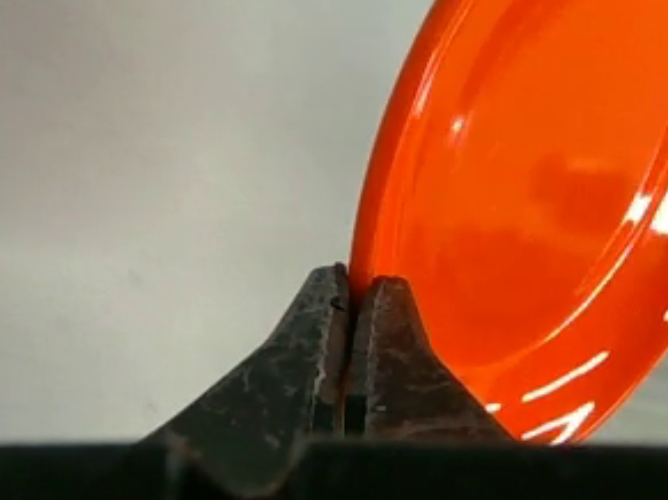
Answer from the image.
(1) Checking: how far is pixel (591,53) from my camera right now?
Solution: Roughly 6.9 inches
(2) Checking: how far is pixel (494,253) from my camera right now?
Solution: Roughly 7.1 inches
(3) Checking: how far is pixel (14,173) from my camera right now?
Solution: Roughly 10.1 inches
